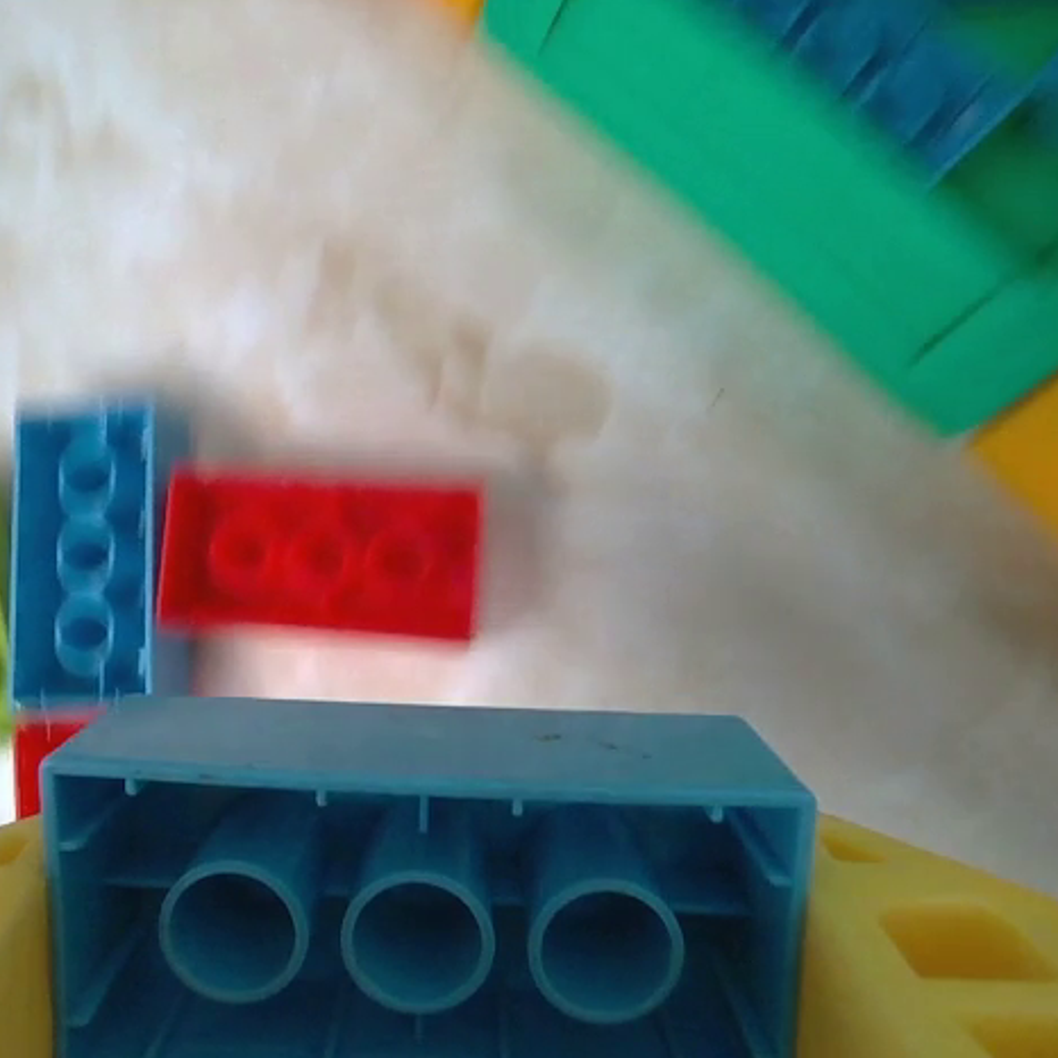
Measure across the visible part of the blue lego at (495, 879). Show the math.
Actual size ≈ 6.5 cm
Edges: (48, 879), (809, 879)
Apparent size = 809 − 48 = 761 px
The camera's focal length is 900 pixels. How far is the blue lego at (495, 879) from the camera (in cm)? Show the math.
Depth = focal length × actual size / apparent size = 900 × 6.5 / 761 = 7.7 cm
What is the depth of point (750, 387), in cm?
19.1
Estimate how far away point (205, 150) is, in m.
0.22
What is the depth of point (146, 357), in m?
0.21
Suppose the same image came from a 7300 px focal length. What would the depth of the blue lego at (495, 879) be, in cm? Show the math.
Depth = focal length × actual size / apparent size = 7300 × 6.5 / 761 = 62.4 cm
